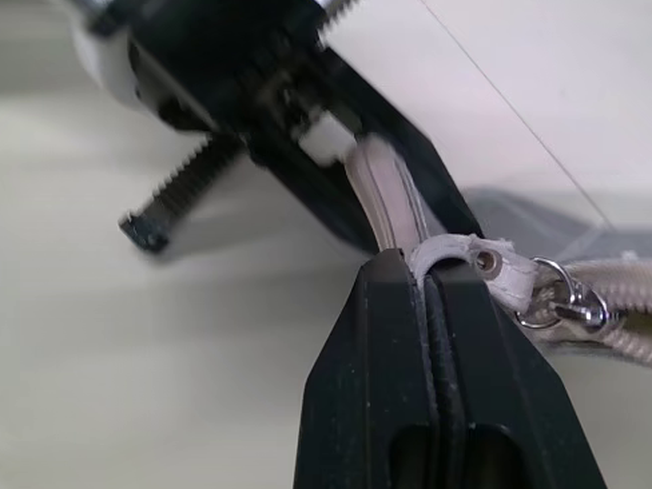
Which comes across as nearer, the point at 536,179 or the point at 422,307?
the point at 422,307

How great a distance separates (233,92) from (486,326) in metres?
0.081

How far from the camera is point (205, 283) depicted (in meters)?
0.167

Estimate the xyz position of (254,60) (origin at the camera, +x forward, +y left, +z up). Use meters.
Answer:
(0.120, 0.016, 0.042)

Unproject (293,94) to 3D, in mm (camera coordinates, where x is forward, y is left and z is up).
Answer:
(133, 8, 38)

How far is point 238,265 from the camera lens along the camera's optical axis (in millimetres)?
171

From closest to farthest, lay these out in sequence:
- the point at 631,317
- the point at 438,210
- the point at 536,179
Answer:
the point at 631,317
the point at 438,210
the point at 536,179

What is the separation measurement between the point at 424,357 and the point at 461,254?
28mm

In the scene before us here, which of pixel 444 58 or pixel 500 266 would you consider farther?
pixel 444 58

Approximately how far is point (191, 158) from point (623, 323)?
138mm

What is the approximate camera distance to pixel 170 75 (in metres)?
0.115

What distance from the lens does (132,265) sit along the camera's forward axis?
6.55 inches

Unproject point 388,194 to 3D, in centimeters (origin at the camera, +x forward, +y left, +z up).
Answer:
(11.0, -1.3, 1.1)

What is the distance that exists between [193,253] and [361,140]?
76 millimetres

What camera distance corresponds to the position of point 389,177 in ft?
0.371

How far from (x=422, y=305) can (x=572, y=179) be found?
0.755 feet

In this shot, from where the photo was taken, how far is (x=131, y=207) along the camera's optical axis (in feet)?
0.580

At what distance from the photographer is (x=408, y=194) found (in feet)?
0.367

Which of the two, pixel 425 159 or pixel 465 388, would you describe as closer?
pixel 465 388

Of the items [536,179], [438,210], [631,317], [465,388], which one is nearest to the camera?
[465,388]

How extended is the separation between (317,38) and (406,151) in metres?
0.035

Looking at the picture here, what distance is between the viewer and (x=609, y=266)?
0.090 meters

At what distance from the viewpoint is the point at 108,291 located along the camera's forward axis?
0.160m
